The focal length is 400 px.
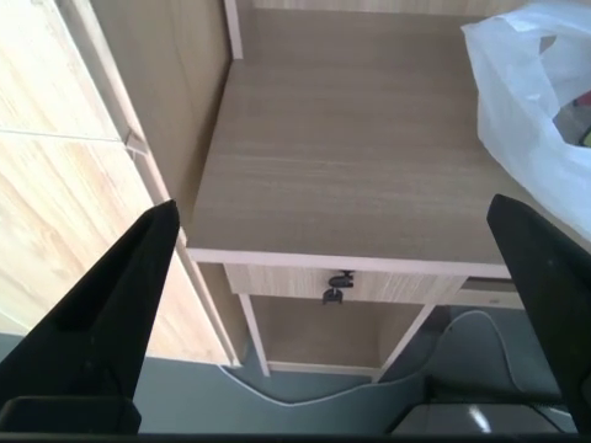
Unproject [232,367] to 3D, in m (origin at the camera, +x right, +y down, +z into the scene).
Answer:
(-0.160, 0.365, 1.007)

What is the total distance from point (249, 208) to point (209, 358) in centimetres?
60.0

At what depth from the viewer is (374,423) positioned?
94.3 centimetres

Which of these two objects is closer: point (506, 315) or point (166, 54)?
point (166, 54)

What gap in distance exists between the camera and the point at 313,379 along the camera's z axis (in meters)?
0.997

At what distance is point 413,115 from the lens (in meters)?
0.531

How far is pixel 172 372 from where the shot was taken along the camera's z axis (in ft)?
3.299

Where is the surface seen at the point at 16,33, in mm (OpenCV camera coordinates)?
(-187, -126, 271)

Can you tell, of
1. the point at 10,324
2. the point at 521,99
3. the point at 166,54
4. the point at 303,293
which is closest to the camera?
the point at 521,99

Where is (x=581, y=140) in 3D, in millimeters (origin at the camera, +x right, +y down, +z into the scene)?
(349, -98, 500)

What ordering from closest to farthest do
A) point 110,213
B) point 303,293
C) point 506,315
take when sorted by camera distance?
point 110,213
point 303,293
point 506,315

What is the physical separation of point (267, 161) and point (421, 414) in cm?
75.3

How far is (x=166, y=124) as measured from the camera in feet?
1.362

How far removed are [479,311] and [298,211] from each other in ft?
2.807

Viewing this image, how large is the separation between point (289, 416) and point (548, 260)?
969 millimetres

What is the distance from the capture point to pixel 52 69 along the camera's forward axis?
0.293 m

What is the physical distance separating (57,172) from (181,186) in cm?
12.6

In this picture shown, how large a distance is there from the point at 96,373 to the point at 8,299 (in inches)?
32.34

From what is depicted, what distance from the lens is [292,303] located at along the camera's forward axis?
994 millimetres

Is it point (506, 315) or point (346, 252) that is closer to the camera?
point (346, 252)

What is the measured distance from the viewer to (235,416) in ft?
3.128

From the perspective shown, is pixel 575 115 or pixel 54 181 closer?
pixel 54 181

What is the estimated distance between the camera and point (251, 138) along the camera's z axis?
50.2cm
